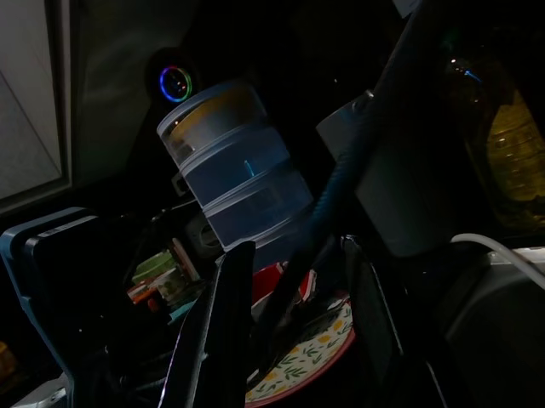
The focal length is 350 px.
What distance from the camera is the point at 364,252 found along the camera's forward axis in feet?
0.304

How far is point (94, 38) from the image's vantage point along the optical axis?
0.572 metres

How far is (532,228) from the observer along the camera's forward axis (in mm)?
402

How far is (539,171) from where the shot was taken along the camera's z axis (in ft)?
1.261

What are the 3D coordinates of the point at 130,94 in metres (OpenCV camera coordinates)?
(-0.326, -0.239, 0.796)

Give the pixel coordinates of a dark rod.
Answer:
[341,178]

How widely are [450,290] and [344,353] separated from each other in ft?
0.510

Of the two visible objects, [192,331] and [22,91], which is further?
[22,91]

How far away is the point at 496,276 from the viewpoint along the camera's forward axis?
0.398 metres

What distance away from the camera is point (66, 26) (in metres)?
0.506

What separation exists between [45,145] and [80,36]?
1.851 ft

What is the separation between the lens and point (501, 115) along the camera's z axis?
15.40 inches

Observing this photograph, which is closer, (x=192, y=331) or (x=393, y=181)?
(x=192, y=331)

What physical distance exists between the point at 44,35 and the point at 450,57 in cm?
59.6

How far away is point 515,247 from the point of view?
40.2cm

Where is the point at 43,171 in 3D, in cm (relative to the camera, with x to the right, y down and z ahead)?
(-68.9, -7.9, 103.5)

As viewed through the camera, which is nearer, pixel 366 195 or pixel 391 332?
pixel 391 332

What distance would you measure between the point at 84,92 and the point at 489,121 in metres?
0.721
